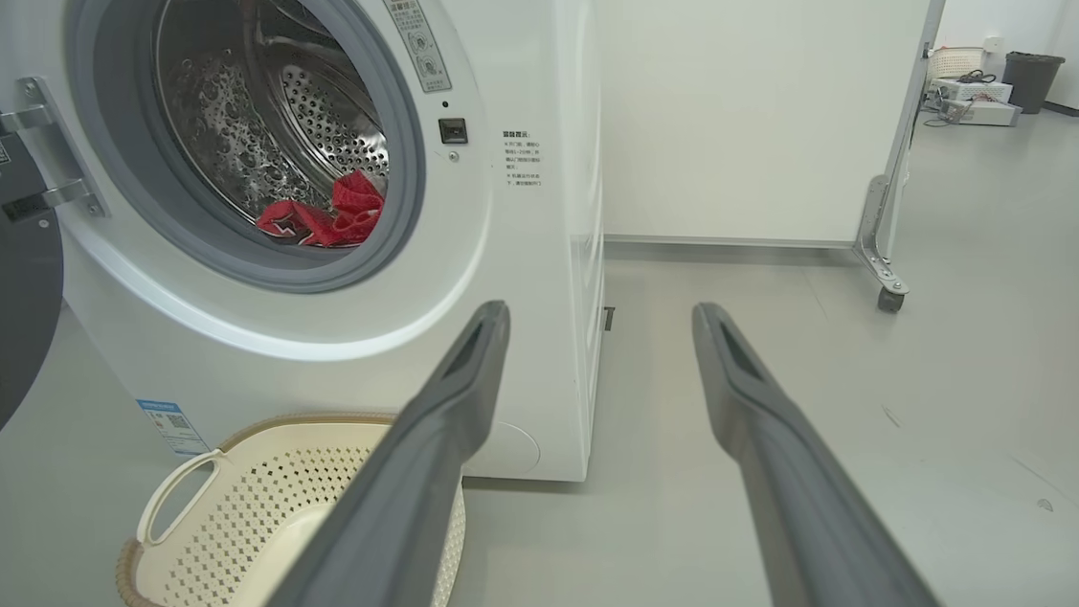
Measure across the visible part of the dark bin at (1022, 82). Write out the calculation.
Real span ~ 22.3 cm
Edges: (1002, 80), (1050, 86)
Span in the image = sqrt((1050 - 1002)**2 + (86 - 80)**2) = 48 px
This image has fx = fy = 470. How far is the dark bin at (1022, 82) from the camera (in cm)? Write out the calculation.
Depth = focal length * real span / span in the image = 470 * 22.3 / 48 = 218.4 cm
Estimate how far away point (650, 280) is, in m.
0.994
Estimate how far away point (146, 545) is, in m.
0.379
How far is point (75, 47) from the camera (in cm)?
34.0
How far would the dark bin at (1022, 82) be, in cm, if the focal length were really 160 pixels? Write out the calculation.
Depth = focal length * real span / span in the image = 160 * 22.3 / 48 = 74.3 cm
